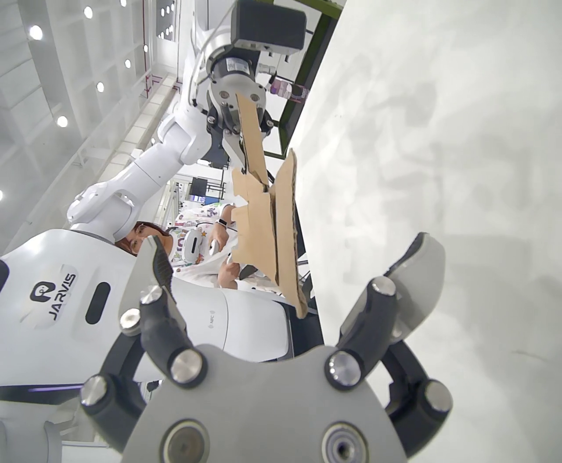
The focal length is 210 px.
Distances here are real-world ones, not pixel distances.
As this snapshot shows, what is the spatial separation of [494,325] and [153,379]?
21.27 inches

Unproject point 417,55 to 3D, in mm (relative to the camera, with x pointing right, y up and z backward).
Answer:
(183, 213, -248)

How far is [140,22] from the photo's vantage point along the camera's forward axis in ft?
16.49

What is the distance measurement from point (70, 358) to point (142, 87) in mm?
7698

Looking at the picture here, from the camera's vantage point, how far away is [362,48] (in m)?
0.35

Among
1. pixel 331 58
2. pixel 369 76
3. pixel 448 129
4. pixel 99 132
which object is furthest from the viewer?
pixel 99 132

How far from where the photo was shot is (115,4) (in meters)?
4.06

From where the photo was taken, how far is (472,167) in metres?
0.18

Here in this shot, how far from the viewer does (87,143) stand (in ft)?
14.77

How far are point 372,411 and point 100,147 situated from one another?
6.78 m

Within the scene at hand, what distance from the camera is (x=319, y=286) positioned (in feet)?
1.42

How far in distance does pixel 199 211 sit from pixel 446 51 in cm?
104.2

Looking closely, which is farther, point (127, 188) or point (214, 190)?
point (214, 190)

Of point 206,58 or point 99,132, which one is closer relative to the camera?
point 206,58

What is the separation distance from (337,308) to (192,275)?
77.2 cm

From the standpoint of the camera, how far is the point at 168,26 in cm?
507.0

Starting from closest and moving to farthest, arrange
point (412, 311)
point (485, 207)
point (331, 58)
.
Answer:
point (412, 311) < point (485, 207) < point (331, 58)

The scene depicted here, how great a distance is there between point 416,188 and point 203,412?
283mm

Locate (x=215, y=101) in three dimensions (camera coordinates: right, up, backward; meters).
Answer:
(-0.073, 0.144, -0.248)

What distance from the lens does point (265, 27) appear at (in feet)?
0.59

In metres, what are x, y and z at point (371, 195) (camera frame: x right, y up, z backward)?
(0.146, 0.038, -0.316)

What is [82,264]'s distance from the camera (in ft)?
1.11

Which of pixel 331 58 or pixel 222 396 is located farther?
pixel 331 58
